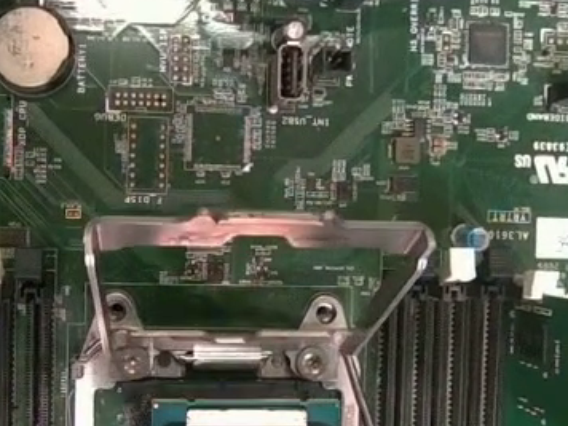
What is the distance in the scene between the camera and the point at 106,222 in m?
0.16

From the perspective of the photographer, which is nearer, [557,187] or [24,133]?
[24,133]

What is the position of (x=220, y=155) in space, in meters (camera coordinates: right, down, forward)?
(-0.017, -0.015, 0.170)

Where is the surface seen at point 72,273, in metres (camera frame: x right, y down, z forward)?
(-0.056, 0.016, 0.161)

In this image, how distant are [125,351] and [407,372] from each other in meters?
0.08

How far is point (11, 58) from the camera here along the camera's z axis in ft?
0.51

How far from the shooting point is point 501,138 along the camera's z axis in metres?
0.19

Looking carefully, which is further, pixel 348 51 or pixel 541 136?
pixel 541 136

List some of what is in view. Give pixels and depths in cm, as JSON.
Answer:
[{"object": "load plate", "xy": [243, 236], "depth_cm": 17.1}]

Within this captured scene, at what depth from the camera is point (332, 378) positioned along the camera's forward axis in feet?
0.56

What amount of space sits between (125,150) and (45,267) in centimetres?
3.7

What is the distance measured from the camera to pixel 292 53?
0.527 ft

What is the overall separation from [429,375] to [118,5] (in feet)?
0.43

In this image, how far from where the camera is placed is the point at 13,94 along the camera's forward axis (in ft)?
0.52

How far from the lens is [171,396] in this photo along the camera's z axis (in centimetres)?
14.5

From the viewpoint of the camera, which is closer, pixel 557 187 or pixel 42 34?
pixel 42 34

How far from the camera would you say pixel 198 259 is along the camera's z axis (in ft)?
0.55

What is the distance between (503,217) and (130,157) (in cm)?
10.6
